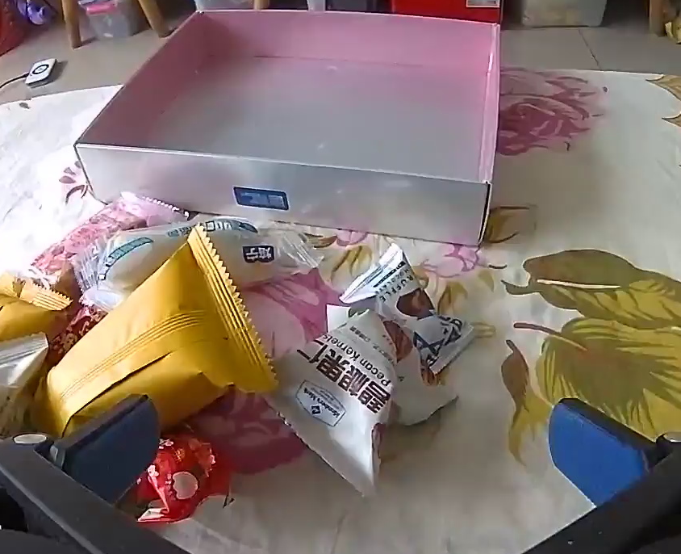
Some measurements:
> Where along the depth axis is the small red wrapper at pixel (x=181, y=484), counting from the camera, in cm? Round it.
21 centimetres
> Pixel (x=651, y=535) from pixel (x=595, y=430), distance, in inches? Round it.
2 inches
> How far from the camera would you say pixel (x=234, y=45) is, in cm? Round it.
48 centimetres
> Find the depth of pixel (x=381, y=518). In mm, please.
235 millimetres
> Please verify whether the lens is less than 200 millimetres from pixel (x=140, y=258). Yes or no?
no
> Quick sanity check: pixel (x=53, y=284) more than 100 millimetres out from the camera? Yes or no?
yes
